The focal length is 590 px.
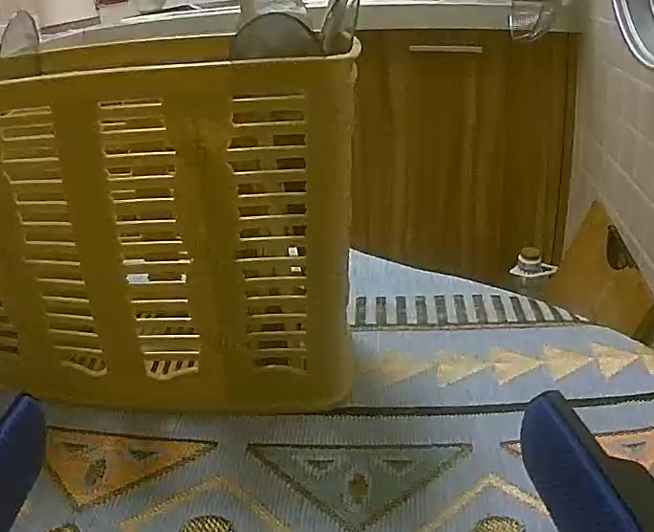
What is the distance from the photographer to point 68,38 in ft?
3.529

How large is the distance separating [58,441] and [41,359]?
0.123 ft

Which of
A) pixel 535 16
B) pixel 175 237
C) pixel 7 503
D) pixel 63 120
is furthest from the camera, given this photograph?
pixel 535 16

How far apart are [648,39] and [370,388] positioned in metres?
0.591

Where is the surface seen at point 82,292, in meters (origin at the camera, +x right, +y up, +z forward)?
(-0.095, -0.011, 0.216)

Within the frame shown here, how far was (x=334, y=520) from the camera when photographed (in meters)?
0.196

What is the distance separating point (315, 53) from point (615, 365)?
0.204m

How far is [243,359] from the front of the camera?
233mm

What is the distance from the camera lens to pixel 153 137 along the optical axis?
185 millimetres

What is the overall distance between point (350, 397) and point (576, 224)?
1.016 m

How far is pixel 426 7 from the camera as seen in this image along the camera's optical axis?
1026 millimetres

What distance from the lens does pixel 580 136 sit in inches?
41.40

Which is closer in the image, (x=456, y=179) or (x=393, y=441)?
(x=393, y=441)

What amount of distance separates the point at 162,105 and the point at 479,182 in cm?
107.8

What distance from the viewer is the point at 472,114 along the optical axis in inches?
43.98

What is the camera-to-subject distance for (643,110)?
28.92 inches

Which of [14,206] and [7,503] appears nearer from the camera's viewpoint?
[7,503]

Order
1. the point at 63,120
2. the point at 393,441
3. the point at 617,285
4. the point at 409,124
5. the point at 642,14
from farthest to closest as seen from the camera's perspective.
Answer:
the point at 409,124 → the point at 617,285 → the point at 642,14 → the point at 393,441 → the point at 63,120

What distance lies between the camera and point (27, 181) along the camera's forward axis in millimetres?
192

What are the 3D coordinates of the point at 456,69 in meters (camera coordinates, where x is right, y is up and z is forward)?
(0.255, 0.377, 1.079)

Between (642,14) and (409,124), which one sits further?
(409,124)

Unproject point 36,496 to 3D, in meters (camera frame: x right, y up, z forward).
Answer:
(-0.111, -0.091, 0.196)

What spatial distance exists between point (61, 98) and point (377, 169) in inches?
41.56
